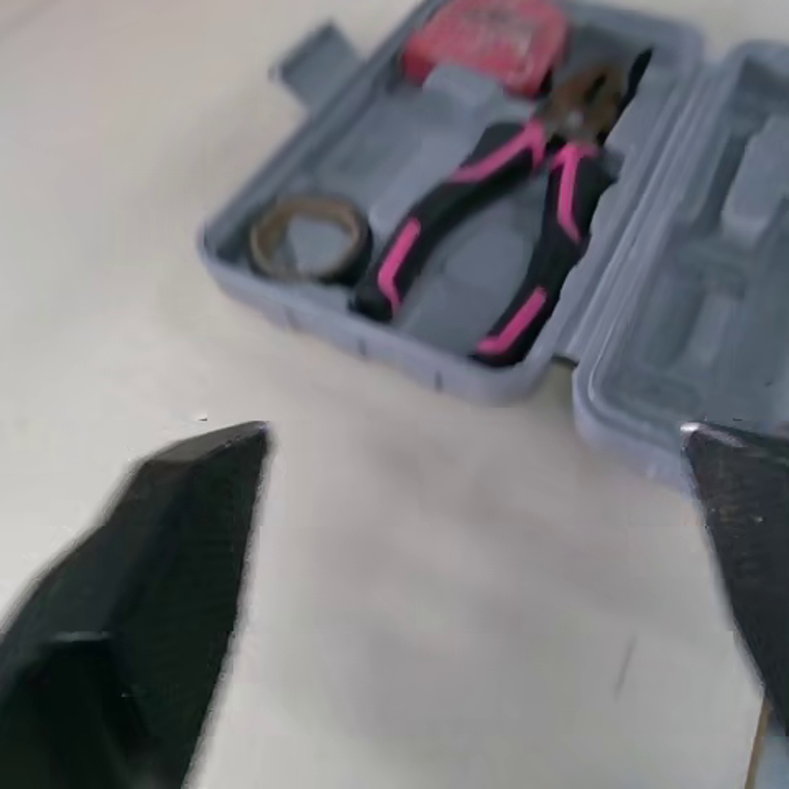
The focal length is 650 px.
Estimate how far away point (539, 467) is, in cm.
18.3
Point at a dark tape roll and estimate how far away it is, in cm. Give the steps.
Position in the image: (270, 226)
Edges: (246, 233), (371, 242)
Apparent span = √((371 - 246)² + (242 - 233)²) = 125 px
Actual span ≈ 4.2 cm
Distance = focal length × actual span / apparent span = 650 × 4.2 / 125 = 21.8 cm
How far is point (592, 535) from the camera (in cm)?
17.2
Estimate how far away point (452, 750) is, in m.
0.15
